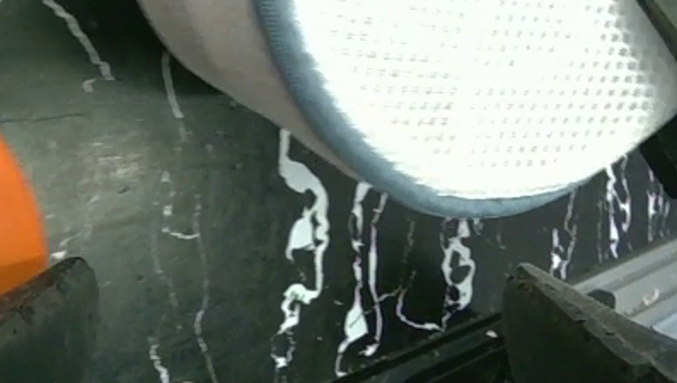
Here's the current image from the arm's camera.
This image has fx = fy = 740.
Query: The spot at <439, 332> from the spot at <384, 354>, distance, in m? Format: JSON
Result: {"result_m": 0.04}
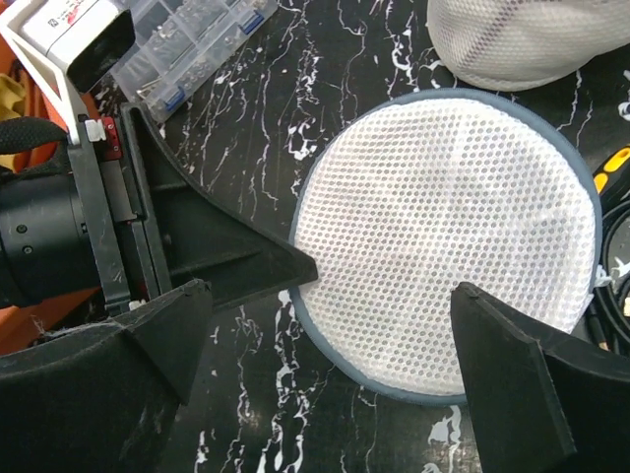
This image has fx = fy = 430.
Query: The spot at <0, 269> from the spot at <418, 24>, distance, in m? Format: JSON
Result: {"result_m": 0.39}
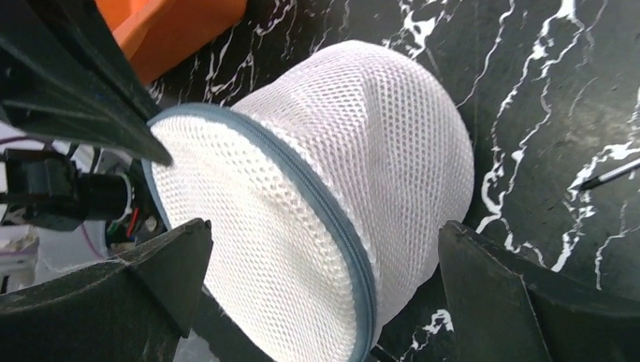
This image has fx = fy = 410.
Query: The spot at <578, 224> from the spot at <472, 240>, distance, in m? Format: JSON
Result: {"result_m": 0.17}
